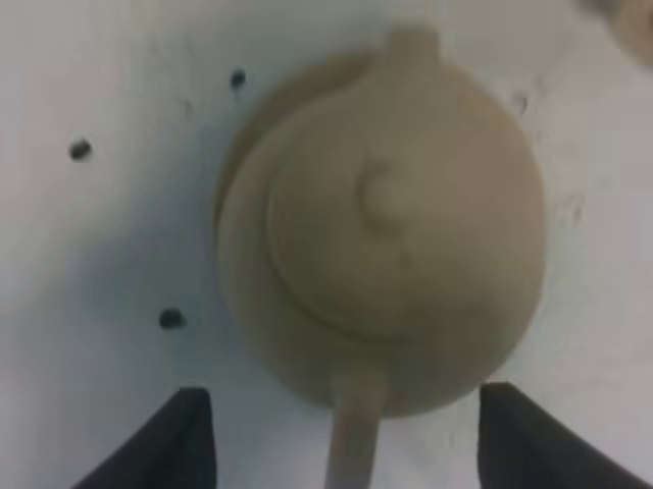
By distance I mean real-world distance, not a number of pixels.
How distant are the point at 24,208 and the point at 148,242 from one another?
0.040 m

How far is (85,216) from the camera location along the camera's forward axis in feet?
0.640

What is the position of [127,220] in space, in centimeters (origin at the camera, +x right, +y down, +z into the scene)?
(-6.2, -0.7, 19.5)

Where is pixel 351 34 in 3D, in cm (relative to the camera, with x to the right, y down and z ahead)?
(0.8, -6.5, 19.4)

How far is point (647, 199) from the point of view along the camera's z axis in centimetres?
18.4

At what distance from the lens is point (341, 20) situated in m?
0.194

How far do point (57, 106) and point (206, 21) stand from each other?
0.054 meters

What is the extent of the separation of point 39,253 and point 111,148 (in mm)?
40

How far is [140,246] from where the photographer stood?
0.194 metres

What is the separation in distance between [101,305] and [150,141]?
53 mm

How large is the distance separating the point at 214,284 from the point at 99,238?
39 mm

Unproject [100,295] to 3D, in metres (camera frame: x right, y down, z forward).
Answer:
(-0.070, 0.017, 0.194)

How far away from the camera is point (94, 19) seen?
0.196 metres

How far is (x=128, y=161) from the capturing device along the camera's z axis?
0.641 feet

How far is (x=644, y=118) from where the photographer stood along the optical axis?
0.186 m

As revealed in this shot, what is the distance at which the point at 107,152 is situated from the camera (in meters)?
0.196

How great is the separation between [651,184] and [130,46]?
16.4cm

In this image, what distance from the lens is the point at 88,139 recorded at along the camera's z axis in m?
0.196
